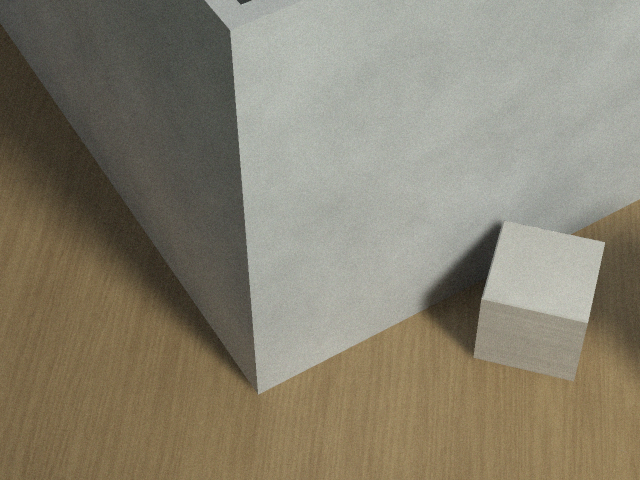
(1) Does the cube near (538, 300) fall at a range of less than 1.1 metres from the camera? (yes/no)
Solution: yes
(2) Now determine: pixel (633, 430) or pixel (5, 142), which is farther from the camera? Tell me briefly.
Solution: Looks like pixel (5, 142).
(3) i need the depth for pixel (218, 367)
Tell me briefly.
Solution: About 0.643 metres from the camera.
